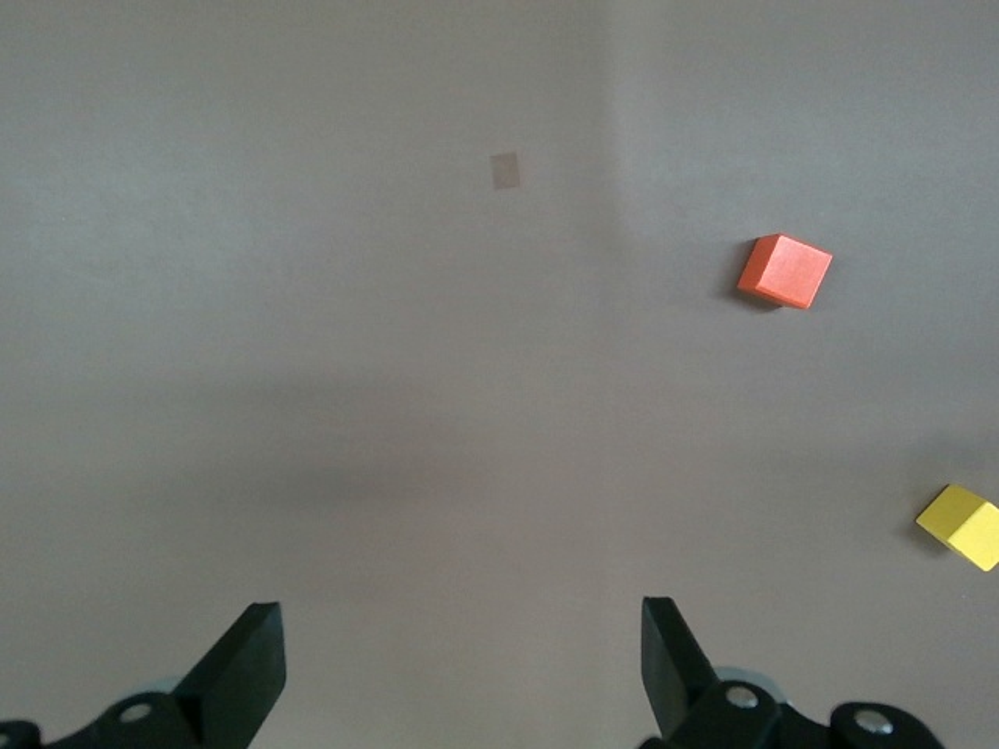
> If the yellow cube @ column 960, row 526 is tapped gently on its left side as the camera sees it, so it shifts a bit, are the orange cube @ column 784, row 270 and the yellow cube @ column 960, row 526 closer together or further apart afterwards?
further apart
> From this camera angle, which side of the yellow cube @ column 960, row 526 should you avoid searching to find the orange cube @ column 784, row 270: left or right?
right
